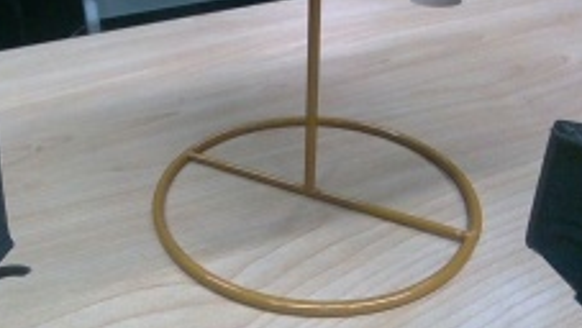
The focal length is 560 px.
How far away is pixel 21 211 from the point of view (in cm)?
27.6

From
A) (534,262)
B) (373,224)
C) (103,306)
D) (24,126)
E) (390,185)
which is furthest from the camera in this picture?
(24,126)

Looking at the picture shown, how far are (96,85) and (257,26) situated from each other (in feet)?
0.577

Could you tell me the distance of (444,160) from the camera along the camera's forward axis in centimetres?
31.3

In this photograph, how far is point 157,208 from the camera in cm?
27.5

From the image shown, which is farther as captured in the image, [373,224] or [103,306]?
[373,224]

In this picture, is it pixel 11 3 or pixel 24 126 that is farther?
pixel 11 3

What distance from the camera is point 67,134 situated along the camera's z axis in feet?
1.133

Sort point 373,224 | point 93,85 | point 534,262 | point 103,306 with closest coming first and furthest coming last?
point 103,306
point 534,262
point 373,224
point 93,85

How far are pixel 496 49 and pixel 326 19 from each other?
155 millimetres

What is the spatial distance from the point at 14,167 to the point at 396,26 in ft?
1.151

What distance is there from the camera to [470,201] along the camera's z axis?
0.936 feet

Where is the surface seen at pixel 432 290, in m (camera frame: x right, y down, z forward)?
(0.056, 0.051, 0.238)

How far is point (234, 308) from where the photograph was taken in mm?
227

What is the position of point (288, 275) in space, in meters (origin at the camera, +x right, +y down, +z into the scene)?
(-0.002, 0.047, 0.242)

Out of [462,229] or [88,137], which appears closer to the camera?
[462,229]

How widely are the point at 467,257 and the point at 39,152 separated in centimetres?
24.3

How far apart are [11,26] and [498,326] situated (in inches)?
64.64

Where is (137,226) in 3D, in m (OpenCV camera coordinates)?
(-0.075, 0.031, 0.268)

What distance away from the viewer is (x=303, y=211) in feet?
0.920

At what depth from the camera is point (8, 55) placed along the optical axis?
1.522 ft

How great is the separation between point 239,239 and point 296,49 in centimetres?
24.6

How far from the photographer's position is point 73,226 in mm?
266
